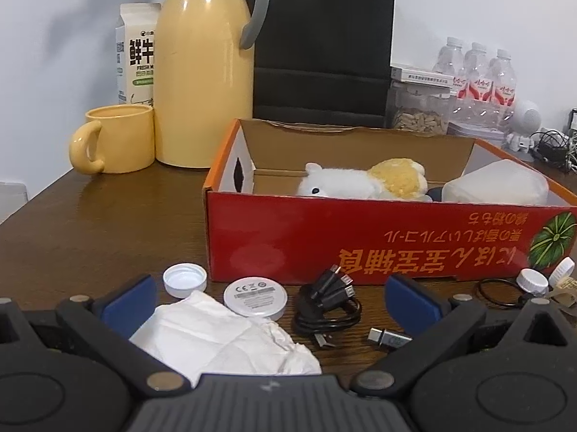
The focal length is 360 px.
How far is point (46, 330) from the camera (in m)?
0.079
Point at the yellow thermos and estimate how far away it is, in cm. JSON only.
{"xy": [204, 60], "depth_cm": 41.2}
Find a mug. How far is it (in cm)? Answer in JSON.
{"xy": [115, 139], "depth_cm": 42.0}
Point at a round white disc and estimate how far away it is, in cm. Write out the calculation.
Location: (257, 297)
Edge pixels: (223, 293), (287, 301)
Apparent size = √((287 − 223)² + (301 − 293)²) = 64 px
Real size ≈ 4.1 cm
Depth = focal length × real size ÷ apparent size = 360 × 4.1 ÷ 64 = 23.1 cm
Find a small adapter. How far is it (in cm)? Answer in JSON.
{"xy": [389, 337], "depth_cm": 18.4}
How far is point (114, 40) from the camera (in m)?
0.641
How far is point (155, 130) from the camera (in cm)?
46.6
